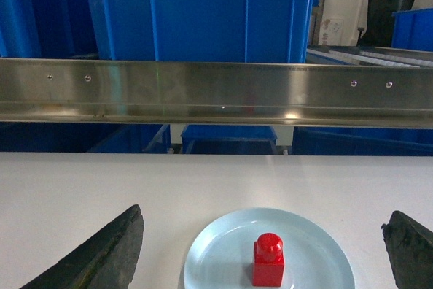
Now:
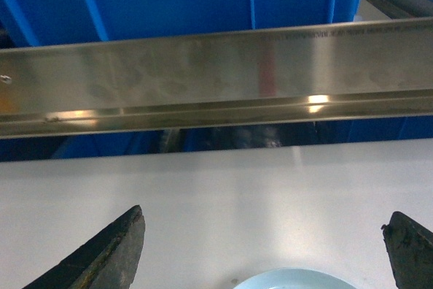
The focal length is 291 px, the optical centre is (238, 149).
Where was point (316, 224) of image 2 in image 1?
[280, 195]
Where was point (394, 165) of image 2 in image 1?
[336, 167]
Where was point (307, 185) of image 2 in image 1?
[275, 175]
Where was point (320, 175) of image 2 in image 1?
[284, 170]
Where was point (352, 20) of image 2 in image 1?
[300, 63]
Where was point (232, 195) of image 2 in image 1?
[222, 178]
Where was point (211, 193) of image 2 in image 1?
[206, 176]
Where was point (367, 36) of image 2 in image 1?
[309, 72]
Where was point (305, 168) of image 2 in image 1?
[274, 166]
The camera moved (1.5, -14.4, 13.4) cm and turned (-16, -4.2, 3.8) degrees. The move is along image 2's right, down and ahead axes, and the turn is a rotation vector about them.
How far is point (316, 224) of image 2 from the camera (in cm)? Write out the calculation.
In image 1: (280, 195)
Lens distortion: small
Without the rotation = (280, 195) rotated by (16, 4.2, -3.8) degrees = (302, 110)
Parallax in y = 110 - 224 = -114 px
Pixels from centre = 110 - 149 = -39 px
Depth = (focal length · move down - pixels from centre · move ahead) / parallax = (291 · (-14.4) - (-39) · 13.4) / (-114) = (-4190.4 - (-522.6)) / (-114) = -3667.8 / (-114) = 32.2 cm
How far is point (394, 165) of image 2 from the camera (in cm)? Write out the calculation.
In image 1: (336, 167)
Lens distortion: small
Without the rotation = (336, 167) rotated by (16, 4.2, -3.8) degrees = (362, 76)
Parallax in y = 76 - 165 = -89 px
Pixels from centre = 76 - 149 = -73 px
Depth = (focal length · move down - pixels from centre · move ahead) / parallax = (291 · (-14.4) - (-73) · 13.4) / (-89) = (-4190.4 - (-978.2)) / (-89) = -3212.2 / (-89) = 36.1 cm
